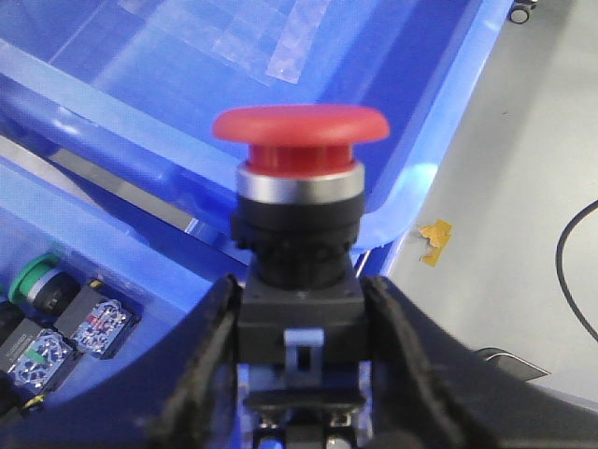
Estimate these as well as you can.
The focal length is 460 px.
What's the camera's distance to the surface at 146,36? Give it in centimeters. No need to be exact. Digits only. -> 44
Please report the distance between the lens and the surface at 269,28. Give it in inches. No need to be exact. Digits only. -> 18
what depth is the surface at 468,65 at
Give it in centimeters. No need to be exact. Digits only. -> 24
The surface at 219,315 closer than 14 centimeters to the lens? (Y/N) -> Y
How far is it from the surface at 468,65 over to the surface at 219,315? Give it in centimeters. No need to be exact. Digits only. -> 20
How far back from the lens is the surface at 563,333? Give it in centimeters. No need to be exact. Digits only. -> 123
